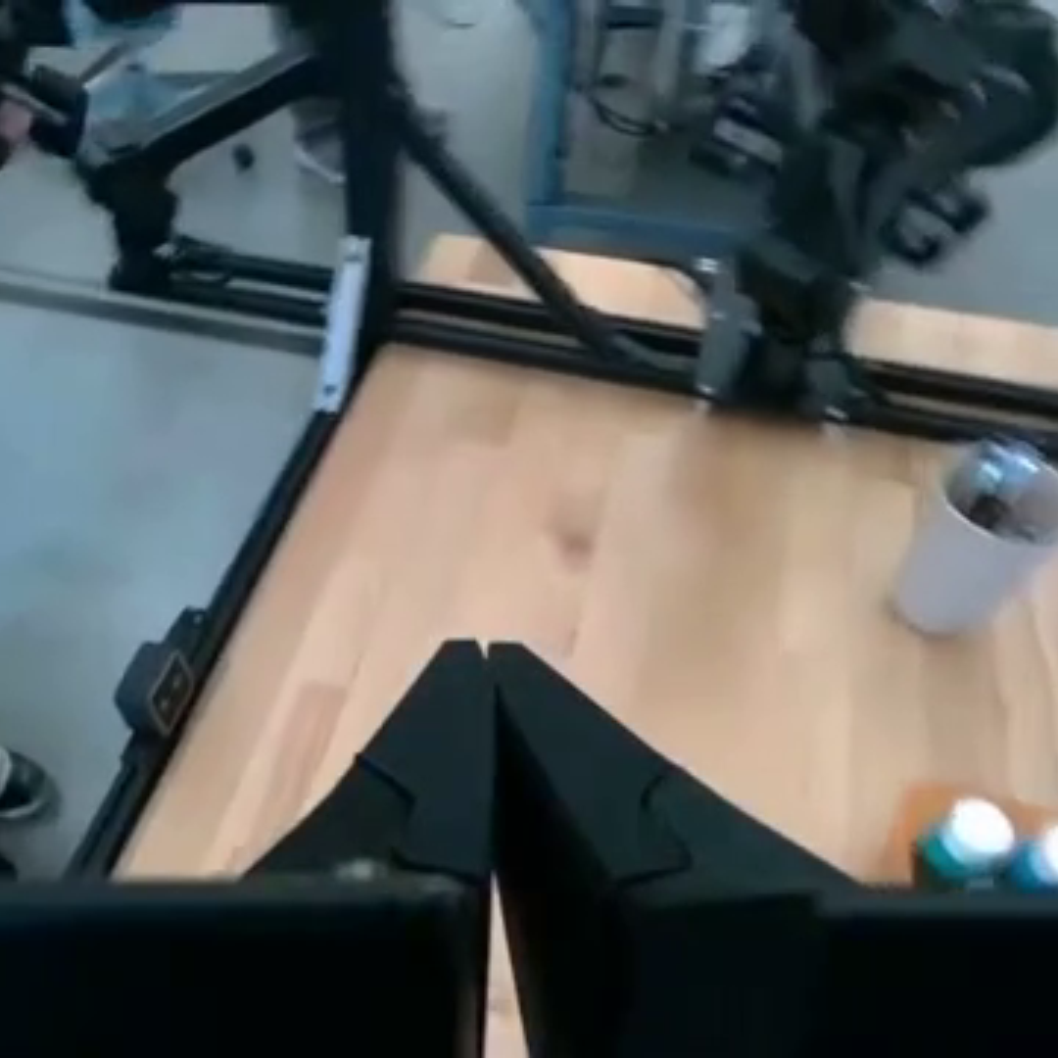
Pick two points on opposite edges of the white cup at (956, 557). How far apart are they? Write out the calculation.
Actual size: about 13.5 cm
Opposite edges: (900, 614), (1047, 467)
Size in the image = sqrt((1047 - 900)^2 + (614 - 467)^2) = 208 px
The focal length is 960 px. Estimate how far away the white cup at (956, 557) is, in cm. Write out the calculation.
Depth = focal length * actual size / size in the image = 960 * 13.5 / 208 = 62.3 cm
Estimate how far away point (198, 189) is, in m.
2.684
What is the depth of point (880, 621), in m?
0.689
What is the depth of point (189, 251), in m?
0.961
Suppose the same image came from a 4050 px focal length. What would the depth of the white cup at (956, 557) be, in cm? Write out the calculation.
Depth = focal length * actual size / size in the image = 4050 * 13.5 / 208 = 262.9 cm
